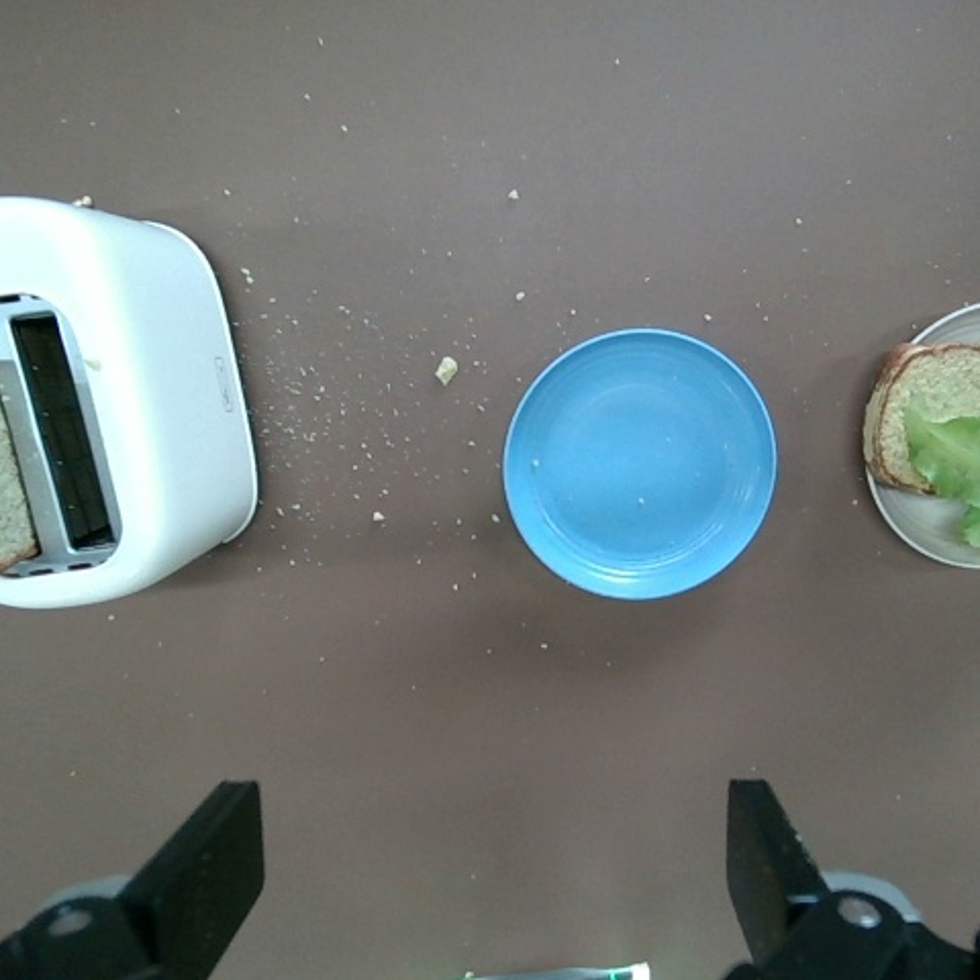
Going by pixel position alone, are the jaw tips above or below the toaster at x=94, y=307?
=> Below
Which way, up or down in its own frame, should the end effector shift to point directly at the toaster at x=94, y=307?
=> Up
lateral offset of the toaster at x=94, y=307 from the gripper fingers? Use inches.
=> Left: 8.9 inches
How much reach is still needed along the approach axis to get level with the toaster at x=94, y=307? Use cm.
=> 25.9 centimetres
